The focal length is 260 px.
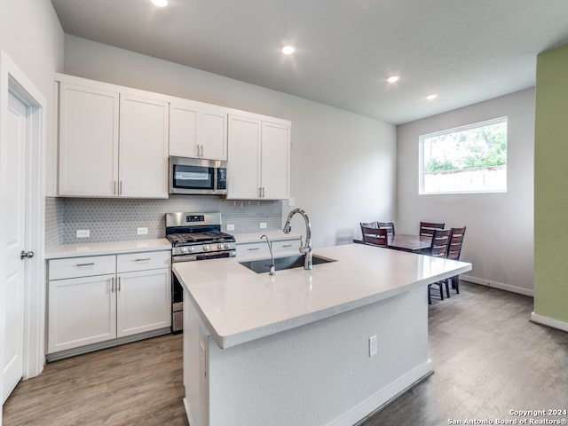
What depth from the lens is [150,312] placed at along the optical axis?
2.51 m

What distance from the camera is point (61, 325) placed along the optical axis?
2166 millimetres

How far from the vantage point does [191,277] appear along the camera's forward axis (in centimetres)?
152

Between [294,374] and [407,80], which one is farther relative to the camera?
[407,80]

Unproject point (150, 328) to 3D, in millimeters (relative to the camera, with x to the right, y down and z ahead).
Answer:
(-1281, 1111, 2518)

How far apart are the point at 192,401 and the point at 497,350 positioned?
2.61 m

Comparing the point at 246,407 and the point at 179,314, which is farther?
the point at 179,314

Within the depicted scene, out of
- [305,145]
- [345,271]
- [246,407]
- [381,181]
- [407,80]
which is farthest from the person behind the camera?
[381,181]

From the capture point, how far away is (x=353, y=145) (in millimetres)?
4859

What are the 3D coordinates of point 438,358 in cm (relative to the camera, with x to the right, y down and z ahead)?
(132, 124, 224)

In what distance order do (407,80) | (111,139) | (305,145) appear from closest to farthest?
(111,139) < (407,80) < (305,145)

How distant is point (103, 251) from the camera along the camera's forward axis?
2.28 metres

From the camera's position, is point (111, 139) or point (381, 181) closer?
point (111, 139)

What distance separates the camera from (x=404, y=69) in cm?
325

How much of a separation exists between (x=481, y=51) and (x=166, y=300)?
13.8 feet

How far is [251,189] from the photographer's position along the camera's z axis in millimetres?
3352

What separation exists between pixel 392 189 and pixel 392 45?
10.8 feet

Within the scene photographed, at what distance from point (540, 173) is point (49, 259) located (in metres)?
4.81

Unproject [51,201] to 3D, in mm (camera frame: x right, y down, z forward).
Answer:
(-2026, -96, 2283)

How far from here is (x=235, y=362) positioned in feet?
3.78

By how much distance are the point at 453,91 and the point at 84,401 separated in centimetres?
533

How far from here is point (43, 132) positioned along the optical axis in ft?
6.64

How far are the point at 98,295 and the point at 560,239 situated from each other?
457 cm
